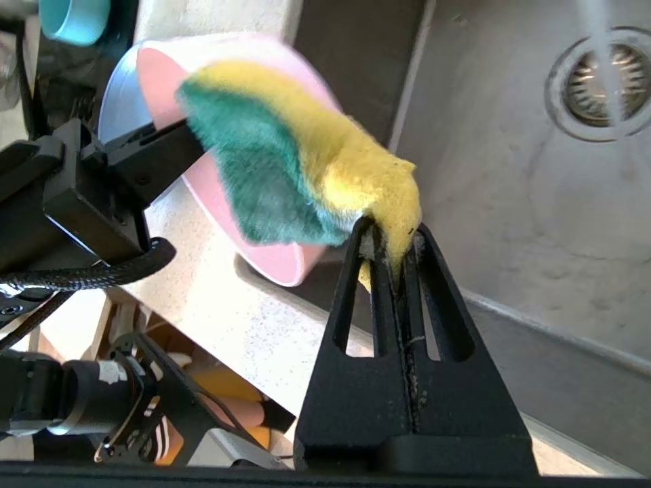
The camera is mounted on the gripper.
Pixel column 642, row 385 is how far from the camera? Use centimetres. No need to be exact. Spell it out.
Thirty-seven centimetres.

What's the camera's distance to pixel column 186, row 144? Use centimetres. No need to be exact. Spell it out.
Twenty-three centimetres.

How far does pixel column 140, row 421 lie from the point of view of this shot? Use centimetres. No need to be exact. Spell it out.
Fifty-six centimetres.

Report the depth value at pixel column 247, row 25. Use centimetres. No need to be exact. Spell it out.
Forty-four centimetres.

